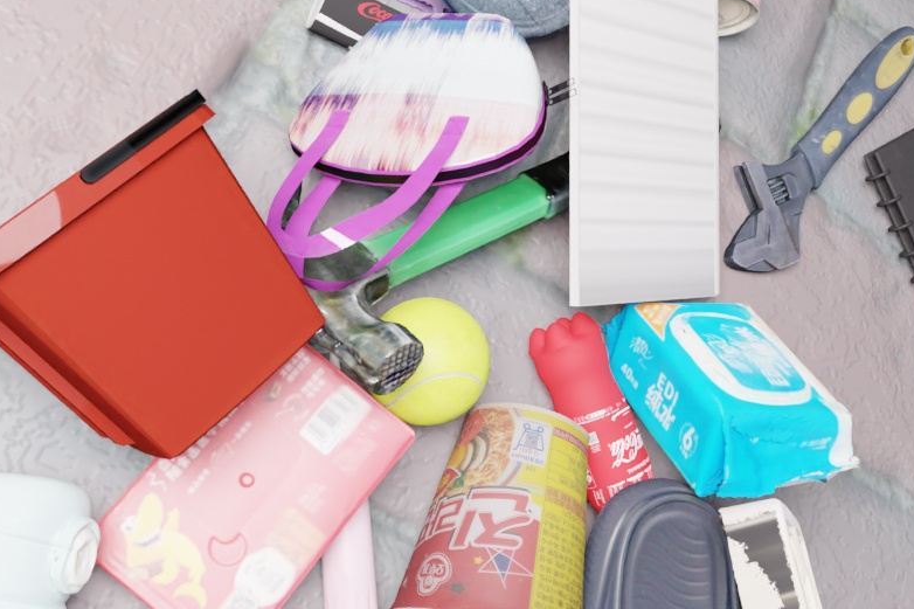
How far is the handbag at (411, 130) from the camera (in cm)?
52.7
